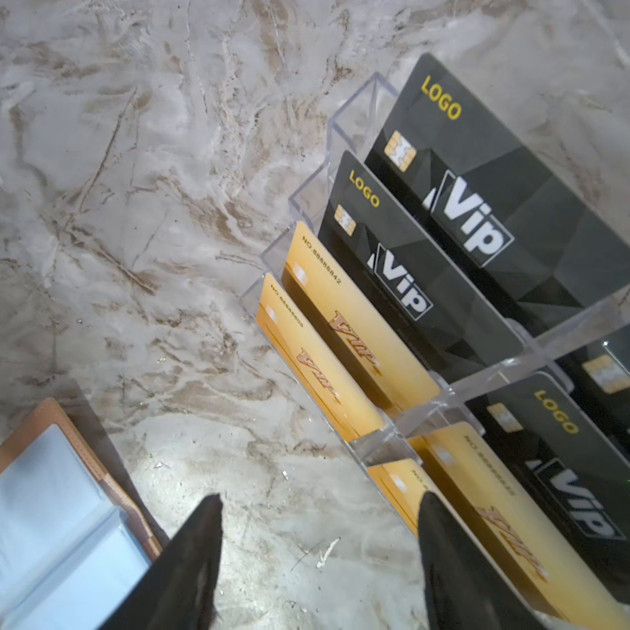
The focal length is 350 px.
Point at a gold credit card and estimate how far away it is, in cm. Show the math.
Pixel: (304, 350)
Opposite edges: (261, 295), (367, 434)
Size in the image = sqrt((367 - 261)**2 + (434 - 295)**2) = 175 px
Real size ~ 8.5 cm
Depth = focal length * real size / size in the image = 350 * 8.5 / 175 = 17.0 cm
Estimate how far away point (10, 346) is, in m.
0.24
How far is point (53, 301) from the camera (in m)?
0.24
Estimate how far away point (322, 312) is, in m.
0.17
